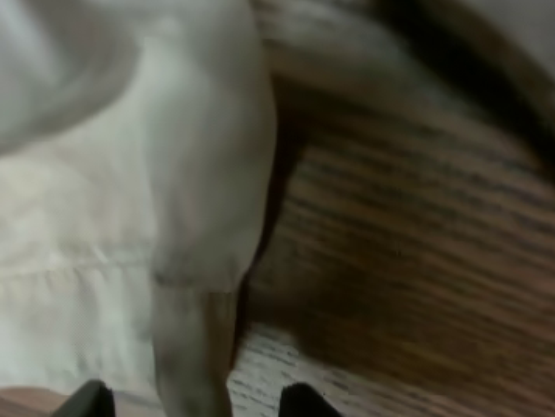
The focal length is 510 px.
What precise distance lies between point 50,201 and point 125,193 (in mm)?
19

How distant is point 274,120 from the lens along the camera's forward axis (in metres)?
0.100

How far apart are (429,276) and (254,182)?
0.040 metres

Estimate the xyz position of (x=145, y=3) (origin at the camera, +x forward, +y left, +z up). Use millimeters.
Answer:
(90, 24, 37)

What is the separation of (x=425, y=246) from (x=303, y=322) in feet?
0.096

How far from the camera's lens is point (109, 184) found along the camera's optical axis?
103 mm

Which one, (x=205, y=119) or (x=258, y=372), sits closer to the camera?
(x=205, y=119)

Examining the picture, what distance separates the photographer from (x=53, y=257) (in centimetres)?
11.2

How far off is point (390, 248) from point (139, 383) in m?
0.066

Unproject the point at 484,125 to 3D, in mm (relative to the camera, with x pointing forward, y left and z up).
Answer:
(100, -37, 15)

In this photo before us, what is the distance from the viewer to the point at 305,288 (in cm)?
10.9

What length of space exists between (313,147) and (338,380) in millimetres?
51

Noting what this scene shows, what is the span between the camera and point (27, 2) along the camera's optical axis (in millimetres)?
89

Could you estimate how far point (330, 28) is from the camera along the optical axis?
0.099 m

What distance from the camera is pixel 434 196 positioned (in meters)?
0.103

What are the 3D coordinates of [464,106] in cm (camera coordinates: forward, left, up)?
(10.0, -3.3, 1.9)

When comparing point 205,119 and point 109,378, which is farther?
point 109,378

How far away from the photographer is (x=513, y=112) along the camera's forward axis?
0.099 meters

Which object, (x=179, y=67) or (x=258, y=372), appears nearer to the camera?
(x=179, y=67)

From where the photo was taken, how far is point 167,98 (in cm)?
9.4
